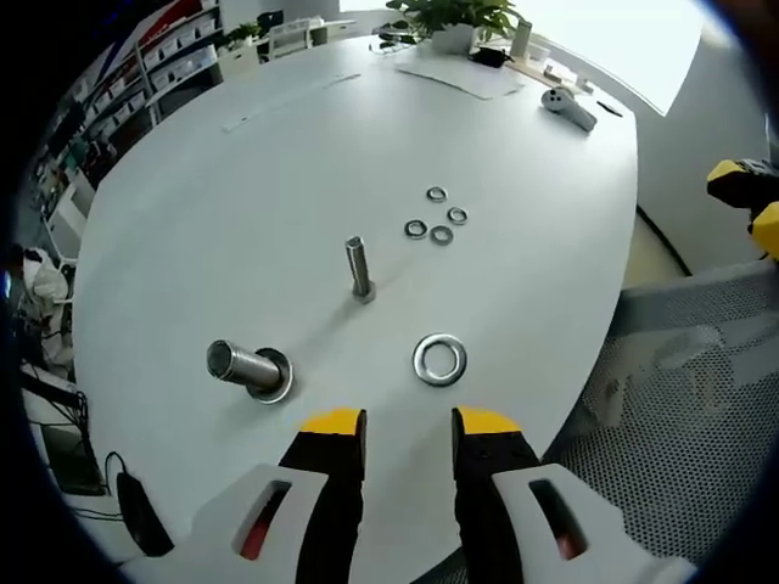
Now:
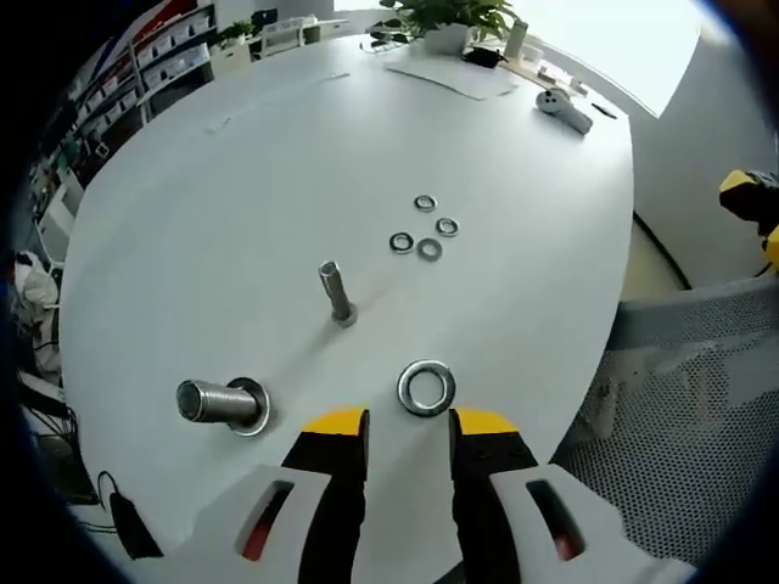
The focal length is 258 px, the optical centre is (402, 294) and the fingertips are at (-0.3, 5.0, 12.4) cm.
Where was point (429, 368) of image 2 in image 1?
[442, 341]
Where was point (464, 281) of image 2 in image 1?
[474, 265]
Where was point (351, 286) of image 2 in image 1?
[369, 267]
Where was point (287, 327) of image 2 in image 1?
[310, 303]
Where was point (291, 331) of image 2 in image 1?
[313, 307]
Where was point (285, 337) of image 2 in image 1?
[307, 312]
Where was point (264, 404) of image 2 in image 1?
[287, 373]
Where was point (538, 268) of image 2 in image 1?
[543, 256]
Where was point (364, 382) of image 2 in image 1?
[381, 354]
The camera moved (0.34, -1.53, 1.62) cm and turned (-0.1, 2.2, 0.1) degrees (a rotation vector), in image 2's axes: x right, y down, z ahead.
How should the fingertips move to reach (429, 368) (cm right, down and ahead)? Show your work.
In image 1: (442, 341)
Lens distortion: small
With the camera's turn undone = (442, 341) rotated by (0.1, -2.2, -0.1) degrees = (432, 340)
Parallax in y = 340 - 368 = -28 px
Pixels from centre = 340 - 294 = 46 px
Depth = (focal length * move down - pixels from centre * move ahead) / parallax = (258 * (-1.53) - 46 * 1.62) / (-28) = (-394.74 - 74.52) / (-28) = -469.26 / (-28) = 16.8 cm
Right of the camera: about 1.8 cm
Down from the camera: about 5.0 cm
From the fingertips = (right, down, depth) - fingertips = (1.8, 5.0, 16.8) - (-0.3, 5.0, 12.4) = (2.1, 0.0, 4.4) cm
Between the fingers? no
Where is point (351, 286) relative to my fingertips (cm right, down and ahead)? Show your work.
In image 1: (369, 267)
Lens distortion: small
With the camera's turn undone = (369, 267) rotated by (0.1, -2.2, -0.1) degrees = (359, 266)
Parallax in y = 266 - 286 = -20 px
Pixels from centre = 266 - 294 = -28 px
Depth = (focal length * move down - pixels from centre * move ahead) / parallax = (258 * (-1.53) - (-28) * 1.62) / (-20) = (-394.74 - (-45.36)) / (-20) = -349.38 / (-20) = 17.5 cm
Right of the camera = (x - centre x) * depth / focal length = (351 - 402) * 17.5 / 258 = -3.5 cm
Down from the camera = (y - centre y) * depth / focal length = (286 - 294) * 17.5 / 258 = -0.5 cm
From the fingertips = (right, down, depth) - fingertips = (-3.5, -0.5, 17.5) - (-0.3, 5.0, 12.4) = (-3.2, -5.5, 5.1) cm
Between the fingers? no
